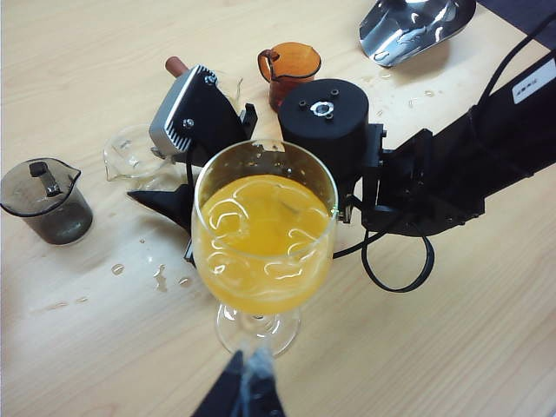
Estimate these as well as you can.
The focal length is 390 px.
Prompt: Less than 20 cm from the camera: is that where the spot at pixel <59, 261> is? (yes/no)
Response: no

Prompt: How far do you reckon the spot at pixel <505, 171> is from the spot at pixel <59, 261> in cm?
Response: 36.2 cm

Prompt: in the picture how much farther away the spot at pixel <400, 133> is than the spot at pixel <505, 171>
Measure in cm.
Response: The spot at pixel <400, 133> is farther by 24.7 cm.

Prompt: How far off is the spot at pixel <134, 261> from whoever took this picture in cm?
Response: Depth: 36.5 cm.

